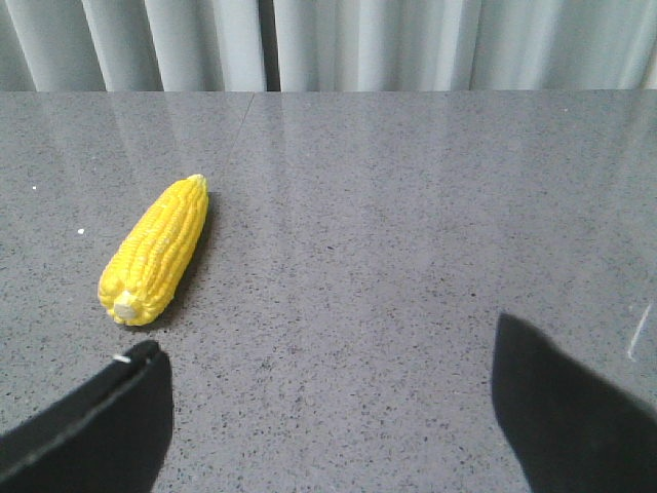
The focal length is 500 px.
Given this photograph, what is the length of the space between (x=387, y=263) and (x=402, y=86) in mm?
416

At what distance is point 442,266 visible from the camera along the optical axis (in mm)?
420

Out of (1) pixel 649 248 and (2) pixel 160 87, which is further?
(2) pixel 160 87

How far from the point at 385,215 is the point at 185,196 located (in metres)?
0.18

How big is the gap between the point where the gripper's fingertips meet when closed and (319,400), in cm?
21.6

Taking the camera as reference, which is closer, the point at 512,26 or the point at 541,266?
the point at 541,266

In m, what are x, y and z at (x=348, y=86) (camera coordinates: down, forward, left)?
(-0.217, 0.746, -0.034)

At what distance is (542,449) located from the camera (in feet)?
0.31

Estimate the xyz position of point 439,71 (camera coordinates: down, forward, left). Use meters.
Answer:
(-0.232, 0.722, -0.163)

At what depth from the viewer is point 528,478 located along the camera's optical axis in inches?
4.04

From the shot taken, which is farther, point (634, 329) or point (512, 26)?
point (512, 26)

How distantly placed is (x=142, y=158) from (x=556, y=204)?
446 millimetres

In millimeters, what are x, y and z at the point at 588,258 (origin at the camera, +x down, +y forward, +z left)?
(20, 425, -220)

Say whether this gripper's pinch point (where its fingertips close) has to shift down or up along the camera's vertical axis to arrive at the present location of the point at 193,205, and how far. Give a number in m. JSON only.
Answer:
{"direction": "up", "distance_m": 0.056}

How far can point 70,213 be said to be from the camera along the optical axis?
19.39 inches

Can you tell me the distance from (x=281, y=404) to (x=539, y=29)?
2.022 feet

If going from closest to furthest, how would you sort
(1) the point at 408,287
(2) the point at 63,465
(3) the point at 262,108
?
(2) the point at 63,465, (1) the point at 408,287, (3) the point at 262,108

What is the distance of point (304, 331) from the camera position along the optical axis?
1.200ft

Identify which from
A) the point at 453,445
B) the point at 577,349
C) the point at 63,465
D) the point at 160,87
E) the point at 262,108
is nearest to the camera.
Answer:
the point at 63,465

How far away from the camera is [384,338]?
1.178ft

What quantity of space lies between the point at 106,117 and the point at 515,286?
551mm

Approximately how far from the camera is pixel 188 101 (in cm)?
71.4

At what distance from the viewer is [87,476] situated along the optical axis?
80 millimetres

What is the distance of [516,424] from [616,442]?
36 millimetres

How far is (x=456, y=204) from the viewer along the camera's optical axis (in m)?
0.49

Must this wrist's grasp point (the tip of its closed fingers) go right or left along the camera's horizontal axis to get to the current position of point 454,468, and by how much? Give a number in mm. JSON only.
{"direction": "right", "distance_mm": 69}

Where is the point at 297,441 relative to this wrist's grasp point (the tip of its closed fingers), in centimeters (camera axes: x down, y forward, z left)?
(8.9, 18.1, 2.0)
